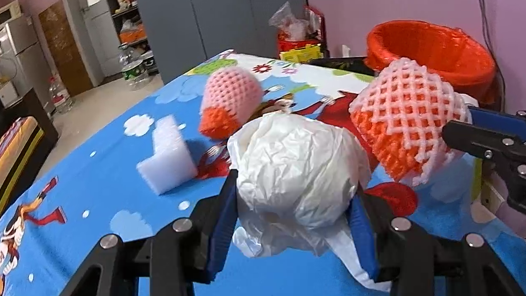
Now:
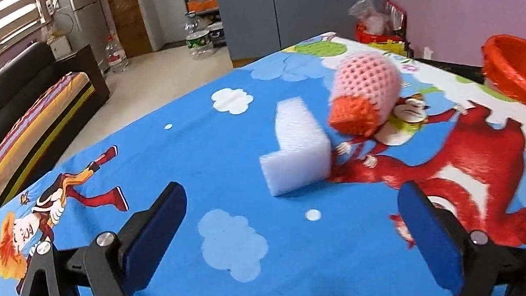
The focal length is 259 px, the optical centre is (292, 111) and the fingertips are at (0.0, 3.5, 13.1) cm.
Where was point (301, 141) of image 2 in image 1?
[165, 148]
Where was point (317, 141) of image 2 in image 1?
[176, 147]
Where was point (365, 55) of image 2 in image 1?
[223, 70]
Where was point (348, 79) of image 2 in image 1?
[210, 93]
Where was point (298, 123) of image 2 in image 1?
[166, 135]
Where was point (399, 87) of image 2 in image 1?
[261, 91]
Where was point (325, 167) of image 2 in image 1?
[189, 166]
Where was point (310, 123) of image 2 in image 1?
[174, 134]
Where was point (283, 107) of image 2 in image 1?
[159, 124]
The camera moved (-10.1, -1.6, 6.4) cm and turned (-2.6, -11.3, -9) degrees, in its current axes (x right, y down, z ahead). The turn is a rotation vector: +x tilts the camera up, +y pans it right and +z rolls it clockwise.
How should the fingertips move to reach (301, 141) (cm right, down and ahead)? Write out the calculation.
Match in image 1: (165, 148)
Lens distortion: too large to triangulate
Estimated depth ~ 22.5 cm
Right of the camera = (x - centre x) * depth / focal length = (301 - 292) * 22.5 / 259 = 0.8 cm
Down from the camera = (y - centre y) * depth / focal length = (141 - 111) * 22.5 / 259 = 2.6 cm
From the fingertips = (right, down, depth) - fingertips = (0.8, 2.6, 22.5) - (0.0, 3.5, 13.1) = (0.8, -0.9, 9.4) cm
If I closed now, would that point be between the fingertips? no
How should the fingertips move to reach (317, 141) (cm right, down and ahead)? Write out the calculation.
Match in image 1: (176, 147)
Lens distortion: too large to triangulate
Estimated depth ~ 22.3 cm
Right of the camera = (x - centre x) * depth / focal length = (317 - 292) * 22.3 / 259 = 2.2 cm
Down from the camera = (y - centre y) * depth / focal length = (141 - 111) * 22.3 / 259 = 2.6 cm
From the fingertips = (right, down, depth) - fingertips = (2.2, 2.6, 22.3) - (0.0, 3.5, 13.1) = (2.2, -0.9, 9.2) cm
If I closed now, would that point be between the fingertips? no
